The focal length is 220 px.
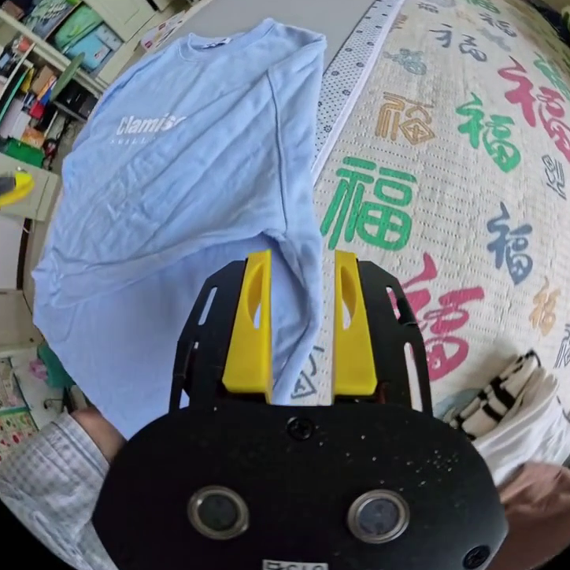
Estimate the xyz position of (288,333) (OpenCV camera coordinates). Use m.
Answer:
(0.003, 0.054, 0.245)

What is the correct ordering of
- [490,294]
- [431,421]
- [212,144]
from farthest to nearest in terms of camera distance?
1. [212,144]
2. [490,294]
3. [431,421]

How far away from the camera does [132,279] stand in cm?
28.0

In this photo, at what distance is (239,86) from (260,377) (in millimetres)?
368

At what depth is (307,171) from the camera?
0.228 m

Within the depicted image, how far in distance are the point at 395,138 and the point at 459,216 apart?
12.4cm

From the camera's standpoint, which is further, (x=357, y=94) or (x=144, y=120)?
(x=144, y=120)

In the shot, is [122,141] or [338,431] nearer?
[338,431]

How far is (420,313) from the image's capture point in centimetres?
21.5

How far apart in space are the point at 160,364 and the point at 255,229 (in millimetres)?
231

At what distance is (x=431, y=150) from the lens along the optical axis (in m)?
0.199

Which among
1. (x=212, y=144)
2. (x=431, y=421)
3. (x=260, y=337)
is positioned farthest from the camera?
(x=212, y=144)

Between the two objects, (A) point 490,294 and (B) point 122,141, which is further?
(B) point 122,141

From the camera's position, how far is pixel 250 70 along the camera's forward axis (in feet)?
0.777

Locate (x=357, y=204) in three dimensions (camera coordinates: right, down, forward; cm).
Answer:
(8.1, -9.0, 22.8)

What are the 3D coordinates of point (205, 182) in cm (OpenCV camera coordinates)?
(-10.5, -12.8, 25.3)

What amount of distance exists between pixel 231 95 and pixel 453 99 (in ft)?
1.079

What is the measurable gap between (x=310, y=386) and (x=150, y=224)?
0.973 feet

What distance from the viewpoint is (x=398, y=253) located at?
0.219m

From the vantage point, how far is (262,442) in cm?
4.7

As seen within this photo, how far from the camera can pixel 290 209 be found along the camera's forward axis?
0.232 meters

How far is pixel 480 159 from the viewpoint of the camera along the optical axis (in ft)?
0.591

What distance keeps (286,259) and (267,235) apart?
0.113 ft
